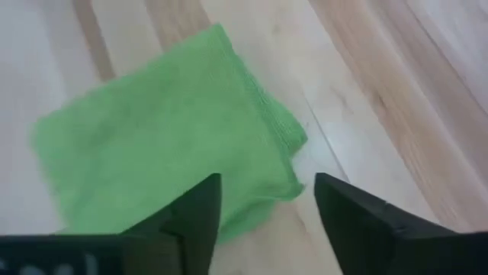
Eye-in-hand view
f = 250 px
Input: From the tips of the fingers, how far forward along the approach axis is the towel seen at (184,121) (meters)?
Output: roughly 0.092 meters
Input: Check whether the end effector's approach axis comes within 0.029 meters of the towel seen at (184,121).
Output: no
